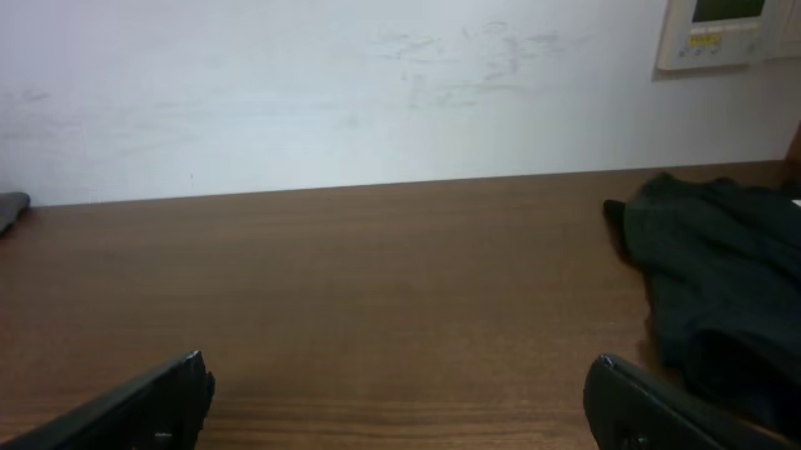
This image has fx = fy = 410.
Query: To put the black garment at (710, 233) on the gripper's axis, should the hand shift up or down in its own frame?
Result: down
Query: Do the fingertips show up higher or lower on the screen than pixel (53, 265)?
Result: lower
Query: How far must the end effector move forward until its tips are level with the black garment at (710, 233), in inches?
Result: about 11.6 inches
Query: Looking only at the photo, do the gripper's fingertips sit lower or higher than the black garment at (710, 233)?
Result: lower
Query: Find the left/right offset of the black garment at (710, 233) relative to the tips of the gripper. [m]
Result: 0.313 metres right
